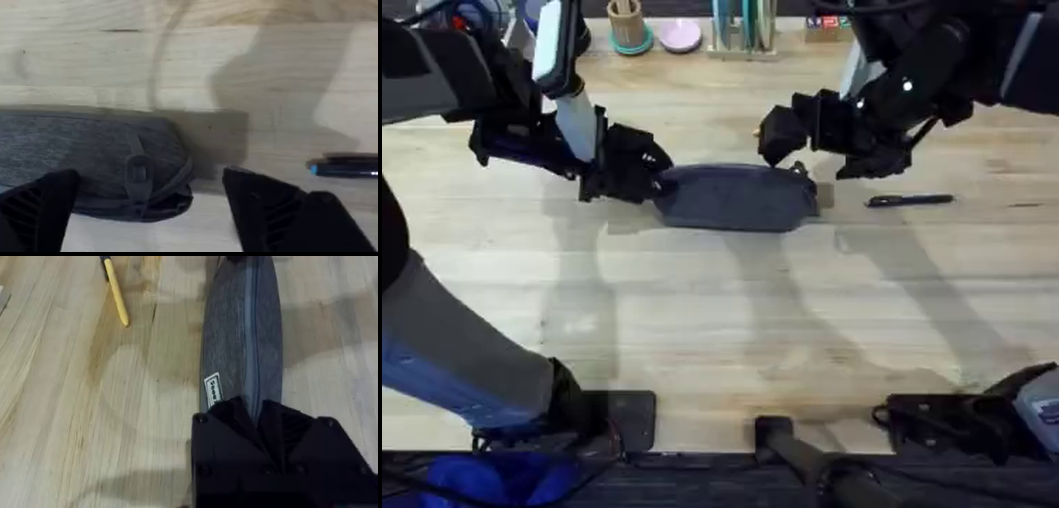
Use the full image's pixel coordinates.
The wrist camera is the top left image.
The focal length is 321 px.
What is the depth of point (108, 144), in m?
0.23
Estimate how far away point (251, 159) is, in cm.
25.8
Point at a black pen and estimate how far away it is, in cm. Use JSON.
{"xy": [367, 165], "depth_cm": 22.9}
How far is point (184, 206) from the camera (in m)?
0.24
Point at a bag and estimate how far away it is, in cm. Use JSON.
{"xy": [58, 158], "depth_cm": 23.1}
